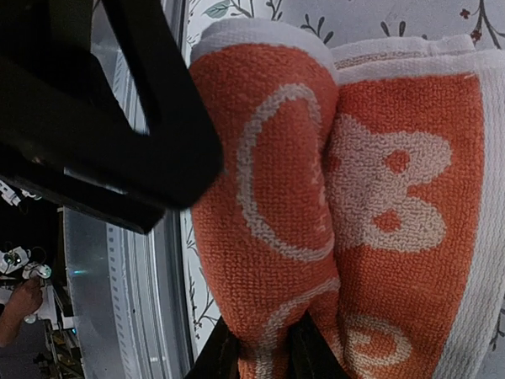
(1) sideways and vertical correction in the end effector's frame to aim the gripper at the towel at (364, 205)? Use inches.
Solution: You'd move 1.2 in to the right and 1.7 in up.
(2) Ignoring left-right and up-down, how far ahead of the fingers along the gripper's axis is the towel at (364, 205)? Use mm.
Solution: The towel at (364, 205): 10 mm.
